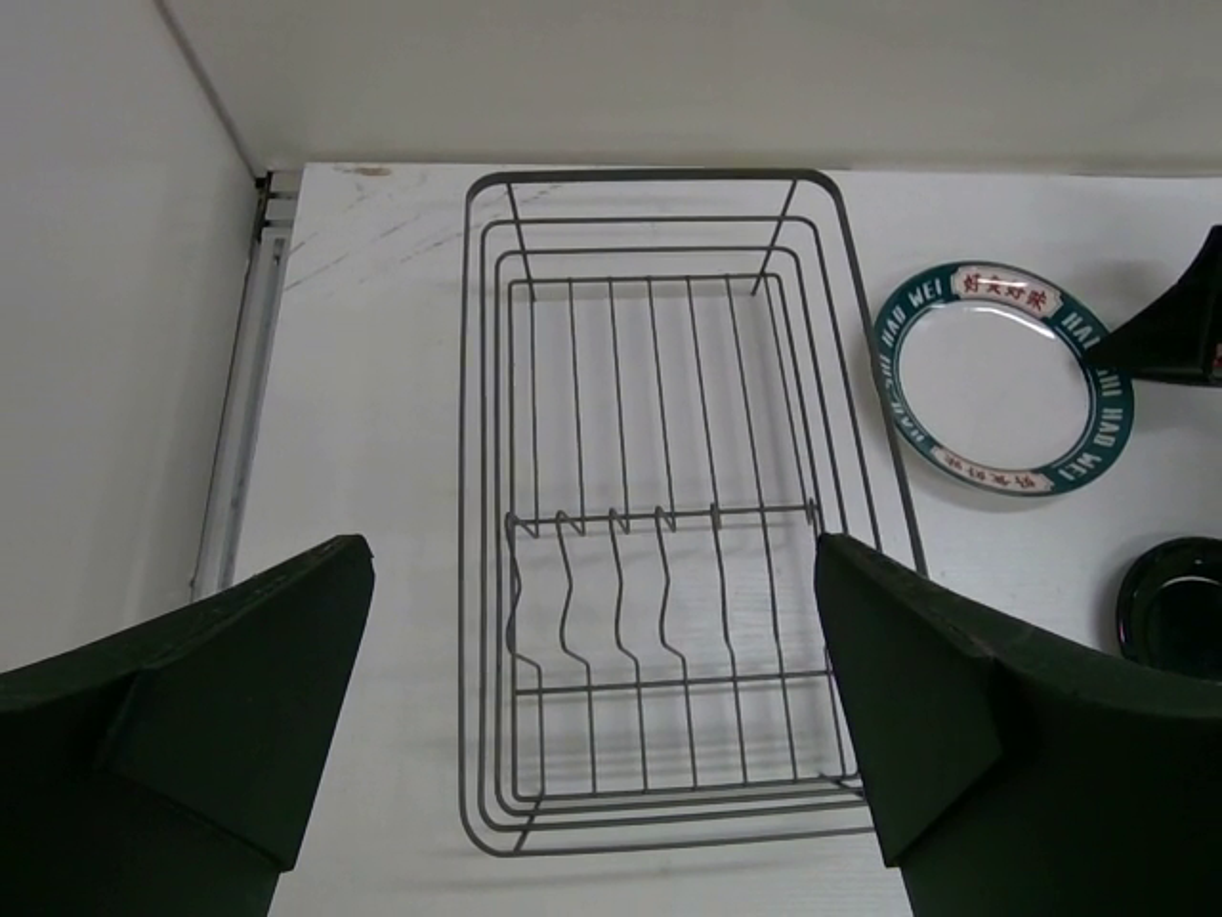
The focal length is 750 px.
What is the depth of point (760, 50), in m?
0.544
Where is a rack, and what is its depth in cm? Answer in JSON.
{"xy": [673, 421], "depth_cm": 54.9}
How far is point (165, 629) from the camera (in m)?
0.096
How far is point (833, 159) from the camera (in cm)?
64.8
